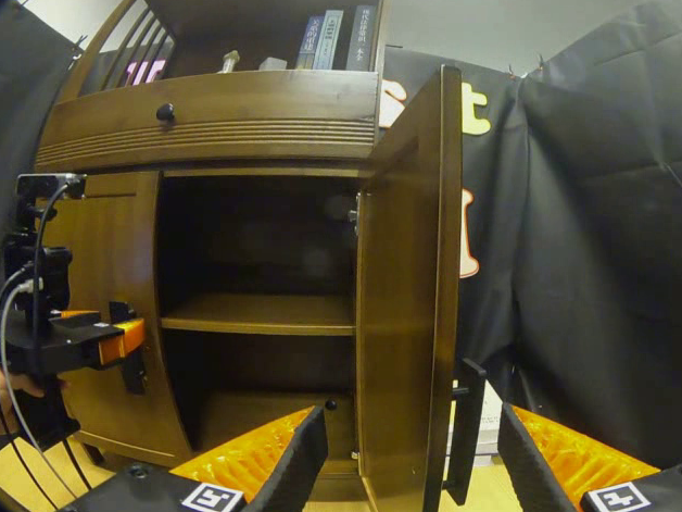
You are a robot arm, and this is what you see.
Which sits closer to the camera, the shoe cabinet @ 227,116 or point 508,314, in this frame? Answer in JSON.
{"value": "shoe cabinet @ 227,116"}
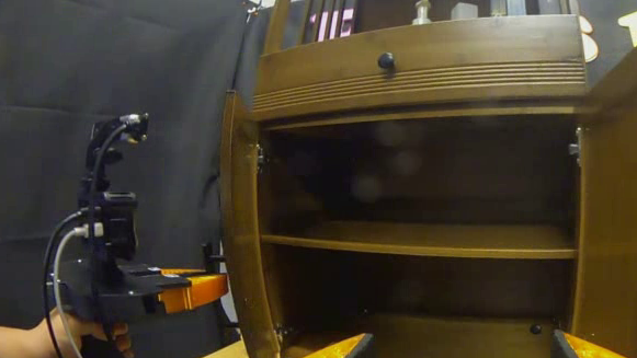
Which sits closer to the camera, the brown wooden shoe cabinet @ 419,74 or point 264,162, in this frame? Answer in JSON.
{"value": "brown wooden shoe cabinet @ 419,74"}
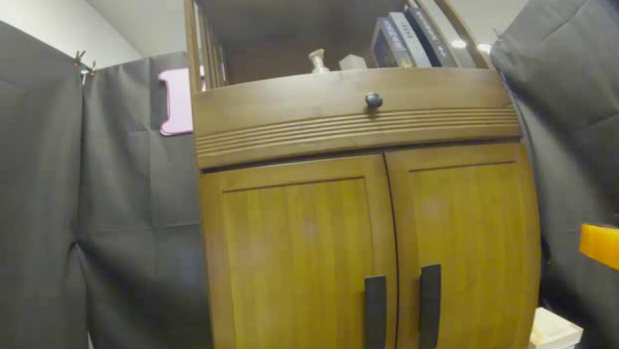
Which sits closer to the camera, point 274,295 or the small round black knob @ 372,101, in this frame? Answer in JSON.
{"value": "point 274,295"}
